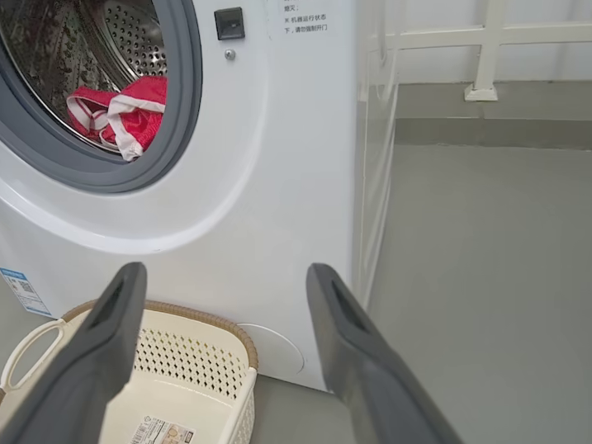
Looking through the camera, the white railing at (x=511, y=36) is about 102.0 cm away.
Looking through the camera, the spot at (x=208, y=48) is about 32.2 cm away.
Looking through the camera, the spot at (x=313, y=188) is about 35.7 cm away.
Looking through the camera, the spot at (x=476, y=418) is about 53.9 cm away.
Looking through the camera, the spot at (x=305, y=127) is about 32.5 cm away.
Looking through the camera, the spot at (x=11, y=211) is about 50.4 cm away.
